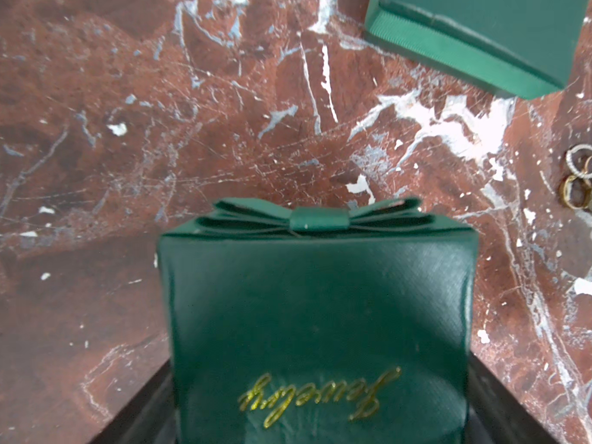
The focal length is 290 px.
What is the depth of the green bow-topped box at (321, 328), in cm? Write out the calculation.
True size ~ 8.0 cm
Endpoints: (169, 328), (469, 328)
Apparent size = 469 - 169 = 300 px
Distance from the camera = focal length * true size / apparent size = 290 * 8.0 / 300 = 7.7 cm
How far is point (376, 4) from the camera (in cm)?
10.9
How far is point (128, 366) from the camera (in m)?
0.13
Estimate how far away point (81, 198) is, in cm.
12.1
